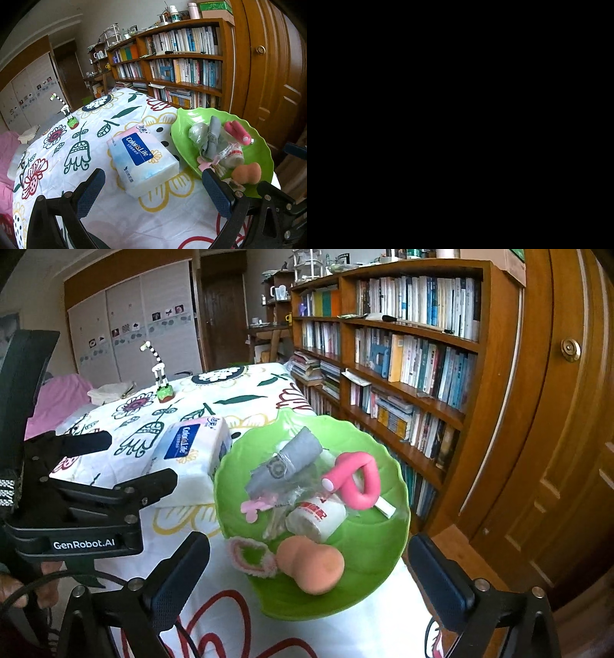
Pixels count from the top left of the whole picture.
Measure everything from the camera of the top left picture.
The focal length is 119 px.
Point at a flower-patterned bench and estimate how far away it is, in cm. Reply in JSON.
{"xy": [57, 153], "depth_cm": 29.1}
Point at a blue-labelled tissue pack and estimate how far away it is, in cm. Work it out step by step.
Location: (142, 159)
Endpoints: (117, 172), (164, 147)
Size in the image = √((164 − 117)² + (172 − 147)²) = 53 px
True size ≈ 8.6 cm
Distance = focal length × true size / size in the image = 119 × 8.6 / 53 = 19.3 cm
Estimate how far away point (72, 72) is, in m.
3.563
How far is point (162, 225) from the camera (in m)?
0.142
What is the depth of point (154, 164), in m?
0.170
